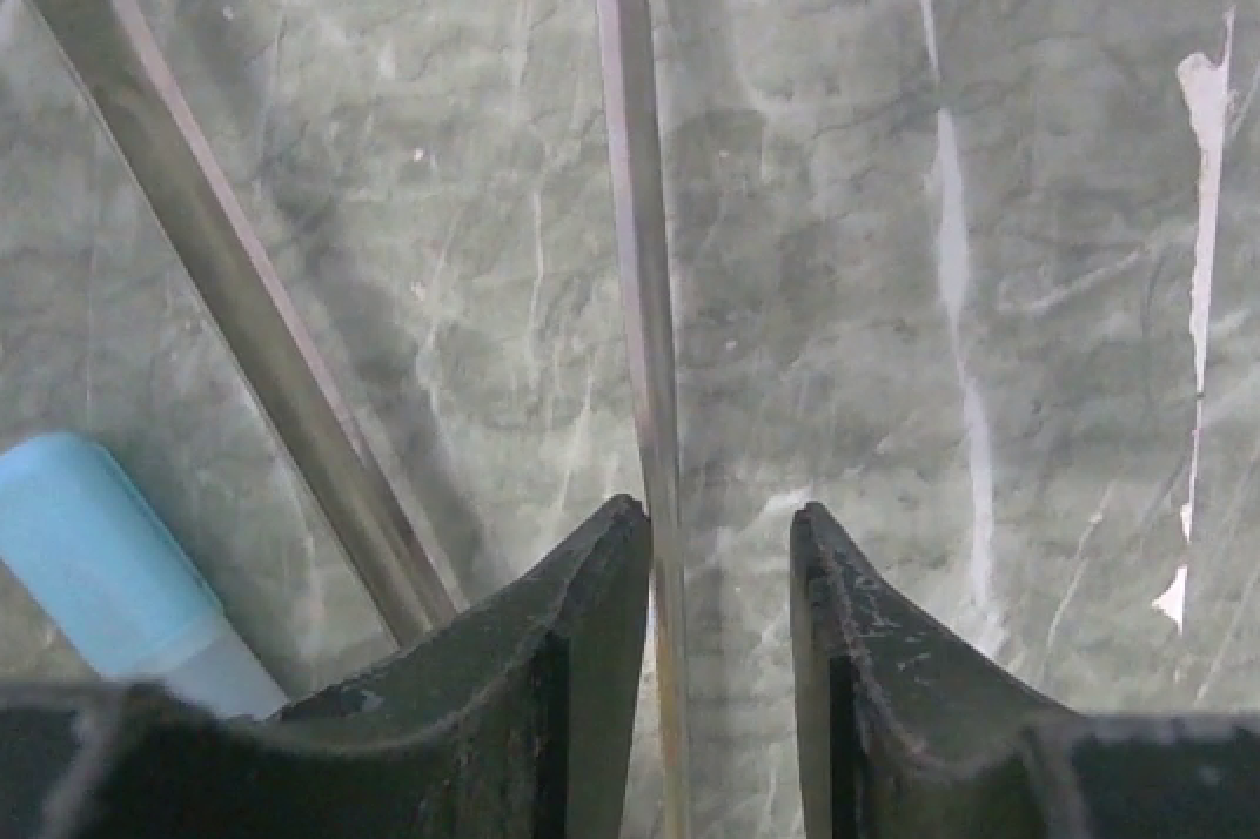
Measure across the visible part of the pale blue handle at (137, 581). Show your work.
Actual size: about 2.4 cm
Endpoints: (69, 639), (179, 547)
Apparent size = sqrt((179 - 69)^2 + (639 - 547)^2) = 143 px
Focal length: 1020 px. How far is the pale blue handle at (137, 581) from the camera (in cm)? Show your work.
Distance from the camera = focal length * actual size / apparent size = 1020 * 2.4 / 143 = 17.1 cm
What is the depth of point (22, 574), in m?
0.174
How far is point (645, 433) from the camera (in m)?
0.175
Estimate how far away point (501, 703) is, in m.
0.075
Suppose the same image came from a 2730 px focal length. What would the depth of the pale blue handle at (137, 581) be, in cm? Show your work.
Distance from the camera = focal length * actual size / apparent size = 2730 * 2.4 / 143 = 45.8 cm
